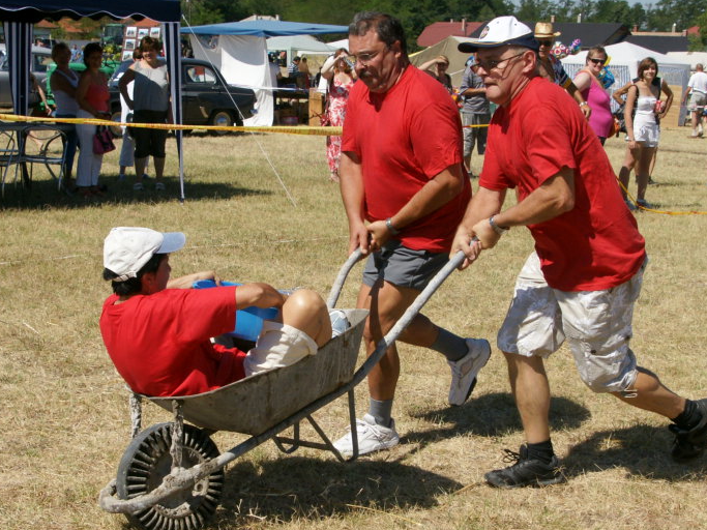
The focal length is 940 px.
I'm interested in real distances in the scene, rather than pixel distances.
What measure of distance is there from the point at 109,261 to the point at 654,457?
2.74 meters

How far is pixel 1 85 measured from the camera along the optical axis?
23521 mm

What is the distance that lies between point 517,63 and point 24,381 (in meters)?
3.26

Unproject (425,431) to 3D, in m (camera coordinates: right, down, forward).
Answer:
(0.37, 0.85, 4.80)

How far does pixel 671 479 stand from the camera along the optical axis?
425 cm

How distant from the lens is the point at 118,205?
11.2m

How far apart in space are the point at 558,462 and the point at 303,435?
129 cm

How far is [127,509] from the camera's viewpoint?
335cm

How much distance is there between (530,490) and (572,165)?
1455 millimetres

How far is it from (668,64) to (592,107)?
23.3 meters

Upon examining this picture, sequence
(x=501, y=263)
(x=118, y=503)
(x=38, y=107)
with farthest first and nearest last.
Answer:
1. (x=38, y=107)
2. (x=501, y=263)
3. (x=118, y=503)

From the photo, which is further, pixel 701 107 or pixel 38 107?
pixel 701 107

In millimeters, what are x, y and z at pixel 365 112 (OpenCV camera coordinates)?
(56, -697, 4315)

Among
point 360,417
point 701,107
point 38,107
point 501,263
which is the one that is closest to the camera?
point 360,417

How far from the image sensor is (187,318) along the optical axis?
3.35 metres

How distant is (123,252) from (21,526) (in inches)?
46.8

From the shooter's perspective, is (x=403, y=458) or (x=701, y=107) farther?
(x=701, y=107)

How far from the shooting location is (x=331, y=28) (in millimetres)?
26208

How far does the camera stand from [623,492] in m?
4.11

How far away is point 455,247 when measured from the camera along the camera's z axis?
12.8 ft

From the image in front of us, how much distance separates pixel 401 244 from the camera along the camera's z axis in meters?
4.29

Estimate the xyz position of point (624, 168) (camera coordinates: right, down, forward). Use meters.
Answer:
(3.46, -1.23, 12.11)
